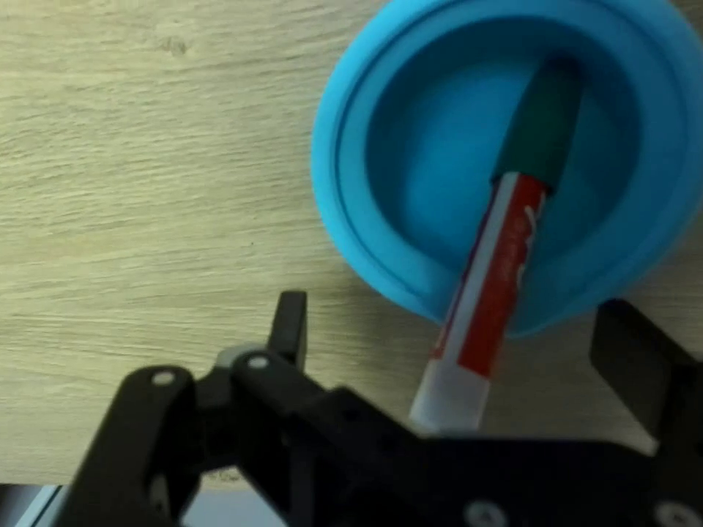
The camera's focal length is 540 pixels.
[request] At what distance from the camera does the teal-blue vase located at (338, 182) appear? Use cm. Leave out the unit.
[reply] 15.6
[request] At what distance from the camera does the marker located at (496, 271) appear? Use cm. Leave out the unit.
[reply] 14.2
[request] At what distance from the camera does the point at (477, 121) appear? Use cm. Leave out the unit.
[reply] 20.2
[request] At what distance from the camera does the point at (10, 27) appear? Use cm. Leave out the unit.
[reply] 21.7
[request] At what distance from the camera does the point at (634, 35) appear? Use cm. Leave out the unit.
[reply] 13.1
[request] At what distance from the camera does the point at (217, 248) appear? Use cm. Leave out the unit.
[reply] 26.0
